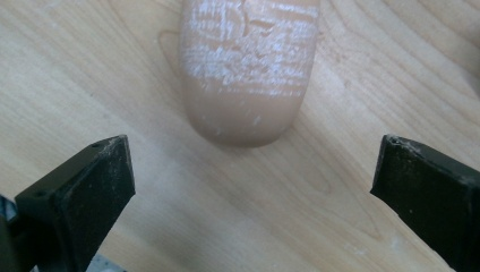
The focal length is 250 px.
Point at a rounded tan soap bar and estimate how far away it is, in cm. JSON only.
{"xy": [249, 39], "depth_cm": 9.3}
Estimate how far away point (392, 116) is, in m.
0.132
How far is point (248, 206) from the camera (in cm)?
14.4
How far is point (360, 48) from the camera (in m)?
0.122
